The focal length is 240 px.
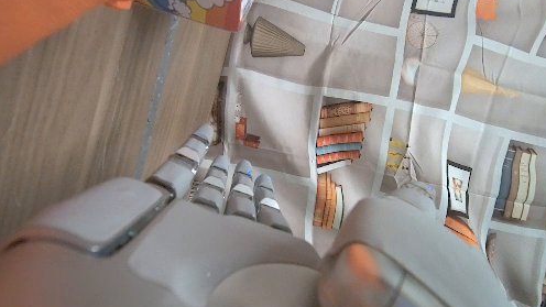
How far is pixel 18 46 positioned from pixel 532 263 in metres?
0.90

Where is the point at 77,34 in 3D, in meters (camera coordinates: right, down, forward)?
(-0.121, -0.068, 0.149)

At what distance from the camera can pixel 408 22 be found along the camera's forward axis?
553mm

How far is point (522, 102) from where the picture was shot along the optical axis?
0.57m

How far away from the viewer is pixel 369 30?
551mm

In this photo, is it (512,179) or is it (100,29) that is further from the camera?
(512,179)

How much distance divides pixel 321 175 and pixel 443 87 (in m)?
0.31

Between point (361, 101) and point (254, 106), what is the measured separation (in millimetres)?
230

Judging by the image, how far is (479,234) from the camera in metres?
0.58

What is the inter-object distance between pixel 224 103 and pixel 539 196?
749 mm

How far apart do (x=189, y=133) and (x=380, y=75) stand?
1.348 feet

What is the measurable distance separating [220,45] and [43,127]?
376mm

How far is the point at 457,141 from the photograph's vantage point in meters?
0.56

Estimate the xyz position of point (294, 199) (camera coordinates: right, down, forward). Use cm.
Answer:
(4.8, 9.7, 55.5)

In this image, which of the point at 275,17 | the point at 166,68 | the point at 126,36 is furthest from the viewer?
the point at 275,17

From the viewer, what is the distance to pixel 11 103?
0.12 metres

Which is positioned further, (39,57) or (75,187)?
(75,187)

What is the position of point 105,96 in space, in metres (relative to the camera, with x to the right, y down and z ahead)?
(-0.130, -0.041, 0.187)

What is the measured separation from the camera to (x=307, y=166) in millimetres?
544

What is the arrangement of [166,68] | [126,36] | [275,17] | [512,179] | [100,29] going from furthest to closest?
[512,179] > [275,17] > [166,68] > [126,36] > [100,29]

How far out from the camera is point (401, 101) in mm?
533

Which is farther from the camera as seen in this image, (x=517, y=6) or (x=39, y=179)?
(x=517, y=6)

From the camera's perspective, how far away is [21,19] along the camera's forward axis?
0.197ft
